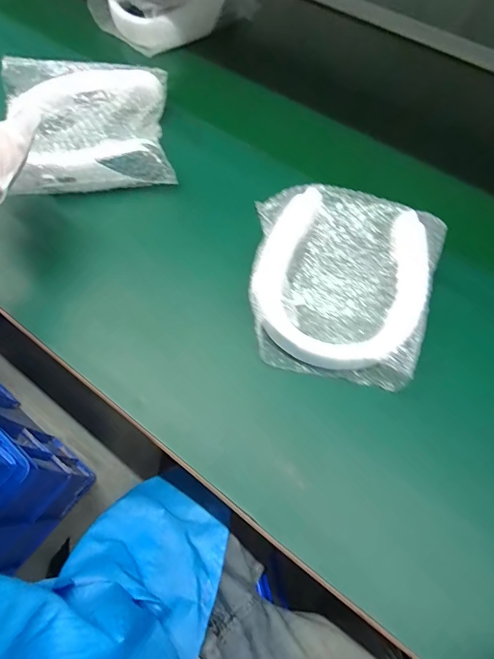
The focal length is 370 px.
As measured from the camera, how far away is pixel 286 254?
421 millimetres

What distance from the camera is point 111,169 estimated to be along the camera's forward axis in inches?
19.07

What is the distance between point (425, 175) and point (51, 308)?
63.1 cm

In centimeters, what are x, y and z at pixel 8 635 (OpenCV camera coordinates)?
(-14.0, 18.0, 22.0)

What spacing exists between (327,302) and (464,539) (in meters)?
0.350

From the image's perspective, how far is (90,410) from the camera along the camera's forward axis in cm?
107.5

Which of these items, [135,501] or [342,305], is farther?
[135,501]

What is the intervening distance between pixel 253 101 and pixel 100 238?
0.353 metres

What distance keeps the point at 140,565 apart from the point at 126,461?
2.162ft

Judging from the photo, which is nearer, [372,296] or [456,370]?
[372,296]

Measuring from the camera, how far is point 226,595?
50.1 cm

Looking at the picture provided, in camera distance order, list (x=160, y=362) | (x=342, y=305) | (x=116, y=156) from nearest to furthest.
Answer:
(x=342, y=305) < (x=116, y=156) < (x=160, y=362)

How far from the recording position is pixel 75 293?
0.590 m

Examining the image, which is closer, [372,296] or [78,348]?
[372,296]

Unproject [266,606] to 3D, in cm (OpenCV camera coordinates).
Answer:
(2.7, 37.2, 50.3)

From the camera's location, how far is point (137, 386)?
698mm

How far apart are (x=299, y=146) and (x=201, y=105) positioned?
0.633 feet

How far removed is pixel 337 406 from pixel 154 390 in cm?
34.1

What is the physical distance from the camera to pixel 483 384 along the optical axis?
1.799 ft

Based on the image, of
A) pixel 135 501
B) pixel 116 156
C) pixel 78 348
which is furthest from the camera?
pixel 78 348

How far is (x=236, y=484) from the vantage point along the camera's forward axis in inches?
27.46

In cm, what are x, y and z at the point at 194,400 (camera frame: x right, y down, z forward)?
(-10.2, 13.7, 72.2)

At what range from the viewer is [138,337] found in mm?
679
